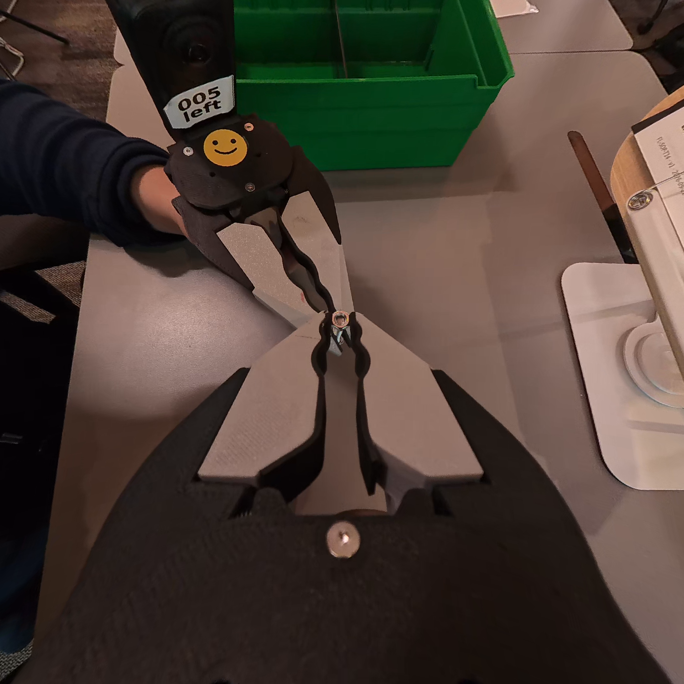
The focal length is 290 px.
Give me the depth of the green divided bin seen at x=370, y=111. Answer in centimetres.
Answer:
approx. 27.0 centimetres
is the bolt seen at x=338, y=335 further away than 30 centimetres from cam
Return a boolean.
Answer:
false
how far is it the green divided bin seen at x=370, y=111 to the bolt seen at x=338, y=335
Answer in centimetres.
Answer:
approx. 24.1 centimetres
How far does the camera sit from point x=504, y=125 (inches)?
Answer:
approx. 14.8 inches
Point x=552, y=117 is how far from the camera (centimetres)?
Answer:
approx. 38.6 centimetres
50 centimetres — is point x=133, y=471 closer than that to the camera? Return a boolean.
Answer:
true
